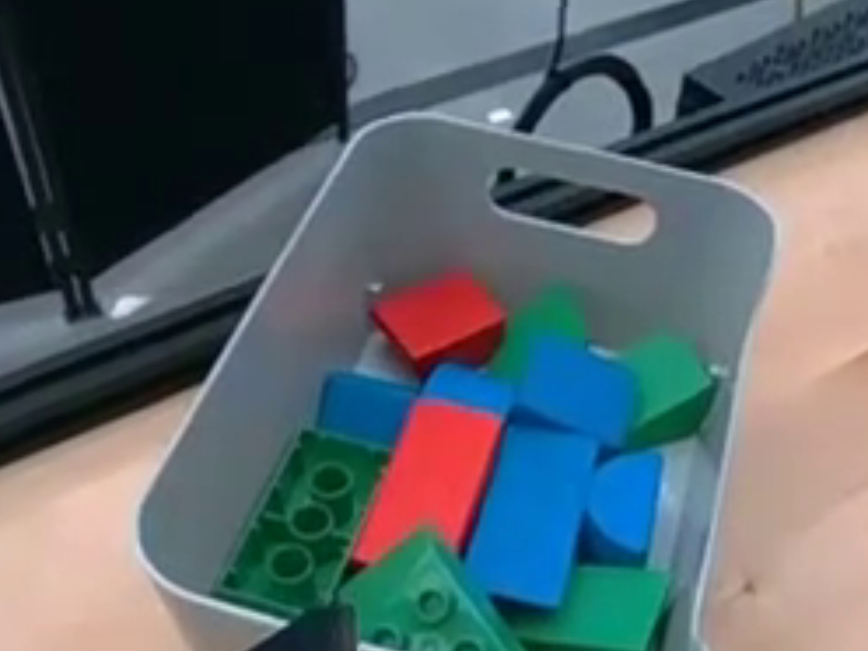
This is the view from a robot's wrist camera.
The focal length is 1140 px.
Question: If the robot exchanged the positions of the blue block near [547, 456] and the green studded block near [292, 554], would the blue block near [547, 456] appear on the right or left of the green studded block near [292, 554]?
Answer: left

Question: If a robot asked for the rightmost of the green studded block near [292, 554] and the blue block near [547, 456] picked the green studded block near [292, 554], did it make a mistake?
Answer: yes

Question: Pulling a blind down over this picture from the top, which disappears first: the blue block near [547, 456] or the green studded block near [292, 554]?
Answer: the blue block

